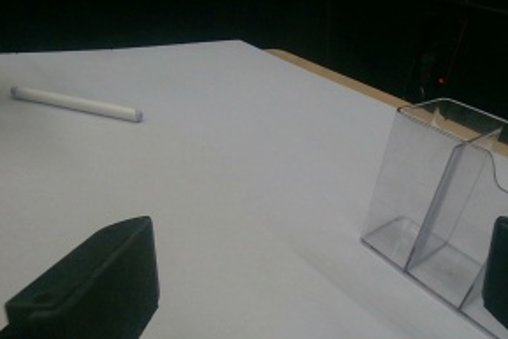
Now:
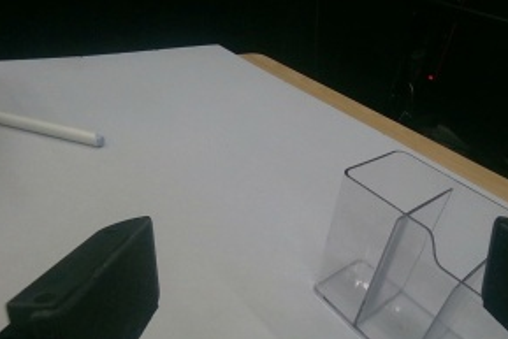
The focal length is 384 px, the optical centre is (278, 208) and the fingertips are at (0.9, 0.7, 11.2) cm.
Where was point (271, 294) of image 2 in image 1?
[319, 245]
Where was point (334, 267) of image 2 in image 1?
[378, 223]
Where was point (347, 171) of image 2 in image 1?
[399, 109]
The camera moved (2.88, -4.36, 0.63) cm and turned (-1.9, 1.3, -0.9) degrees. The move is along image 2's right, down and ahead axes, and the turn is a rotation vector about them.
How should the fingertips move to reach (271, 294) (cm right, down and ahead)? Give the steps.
In image 1: (319, 245)
Lens distortion: small
Corrected for the turn = (319, 245) rotated by (1.9, -1.3, 0.9) degrees = (310, 233)
Shift in y = 233 - 294 = -61 px
Pixels from centre = 233 - 208 = 25 px
Depth = (focal length * move down - pixels from centre * move ahead) / shift = (384 * (-4.36) - 25 * 0.63) / (-61) = (-1674.24 - 15.75) / (-61) = -1689.99 / (-61) = 27.7 cm
Right of the camera = (x - centre x) * depth / focal length = (271 - 278) * 27.7 / 384 = -0.5 cm
Down from the camera = (y - centre y) * depth / focal length = (294 - 208) * 27.7 / 384 = 6.2 cm
Offset = (right, down, depth) - fingertips = (-0.5, 6.2, 27.7) - (0.9, 0.7, 11.2) = (-1.4, 5.5, 16.5) cm
Between the fingers? no
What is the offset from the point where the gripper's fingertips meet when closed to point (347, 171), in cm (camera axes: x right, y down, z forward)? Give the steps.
In image 1: (399, 109)
Lens distortion: small
Corrected for the turn = (399, 109) rotated by (1.9, -1.3, 0.9) degrees = (392, 98)
Shift in y = 98 - 171 = -73 px
Pixels from centre = 98 - 208 = -110 px
Depth = (focal length * move down - pixels from centre * move ahead) / shift = (384 * (-4.36) - (-110) * 0.63) / (-73) = (-1674.24 - (-69.3)) / (-73) = -1604.94 / (-73) = 22.0 cm
Right of the camera = (x - centre x) * depth / focal length = (347 - 278) * 22.0 / 384 = 4.0 cm
Down from the camera = (y - centre y) * depth / focal length = (171 - 208) * 22.0 / 384 = -2.1 cm
Offset = (right, down, depth) - fingertips = (4.0, -2.1, 22.0) - (0.9, 0.7, 11.2) = (3.1, -2.8, 10.8) cm
Between the fingers? no
